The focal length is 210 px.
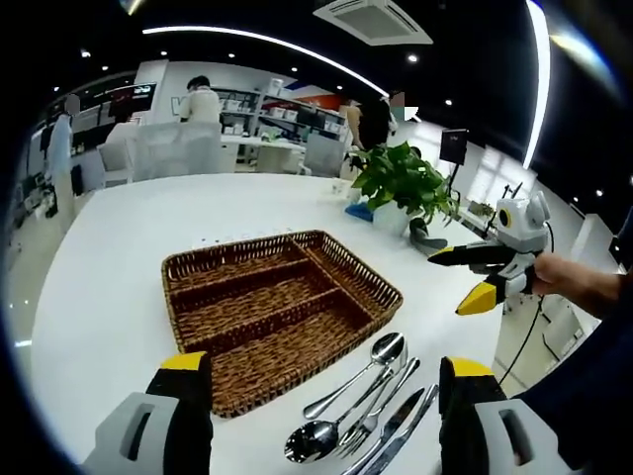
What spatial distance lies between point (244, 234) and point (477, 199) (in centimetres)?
524.4

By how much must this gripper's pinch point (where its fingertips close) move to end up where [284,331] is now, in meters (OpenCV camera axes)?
(-0.061, 0.059, 0.160)

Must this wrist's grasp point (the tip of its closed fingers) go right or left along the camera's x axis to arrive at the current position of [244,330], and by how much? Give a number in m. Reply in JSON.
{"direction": "left", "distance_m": 0.100}

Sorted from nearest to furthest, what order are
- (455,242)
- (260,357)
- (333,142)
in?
(260,357) → (455,242) → (333,142)

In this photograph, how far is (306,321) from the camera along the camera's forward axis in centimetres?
31.1

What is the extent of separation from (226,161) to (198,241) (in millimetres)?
2316

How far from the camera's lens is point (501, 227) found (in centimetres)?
21.2

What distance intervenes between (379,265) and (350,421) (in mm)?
393

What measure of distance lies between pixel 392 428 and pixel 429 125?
5938 mm

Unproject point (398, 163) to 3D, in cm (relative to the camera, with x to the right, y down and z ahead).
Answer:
(22.7, -29.8, 60.5)

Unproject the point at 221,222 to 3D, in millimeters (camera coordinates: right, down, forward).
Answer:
(-278, -86, 486)

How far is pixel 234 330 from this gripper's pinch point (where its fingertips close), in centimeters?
14.8

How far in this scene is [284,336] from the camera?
0.275m

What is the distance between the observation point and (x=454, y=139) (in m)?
1.551

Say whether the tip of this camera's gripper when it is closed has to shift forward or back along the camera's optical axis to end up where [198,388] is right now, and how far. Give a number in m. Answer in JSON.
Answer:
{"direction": "back", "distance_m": 0.063}

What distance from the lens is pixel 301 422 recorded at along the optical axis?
183 mm

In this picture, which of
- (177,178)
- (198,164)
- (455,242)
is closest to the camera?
(177,178)

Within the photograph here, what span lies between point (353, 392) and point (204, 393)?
22.8cm

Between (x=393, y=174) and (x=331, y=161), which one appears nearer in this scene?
(x=393, y=174)

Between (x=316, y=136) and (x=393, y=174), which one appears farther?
(x=316, y=136)

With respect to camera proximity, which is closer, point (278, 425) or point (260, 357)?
point (278, 425)

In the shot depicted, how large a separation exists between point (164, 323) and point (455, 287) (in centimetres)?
71.8

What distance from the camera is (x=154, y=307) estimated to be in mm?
233

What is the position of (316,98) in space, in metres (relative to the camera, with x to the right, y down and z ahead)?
(-0.306, -3.920, 4.126)

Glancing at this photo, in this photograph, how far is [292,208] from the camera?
0.684 meters

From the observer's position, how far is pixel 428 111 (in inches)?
154.75

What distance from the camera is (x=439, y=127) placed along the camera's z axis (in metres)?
4.010
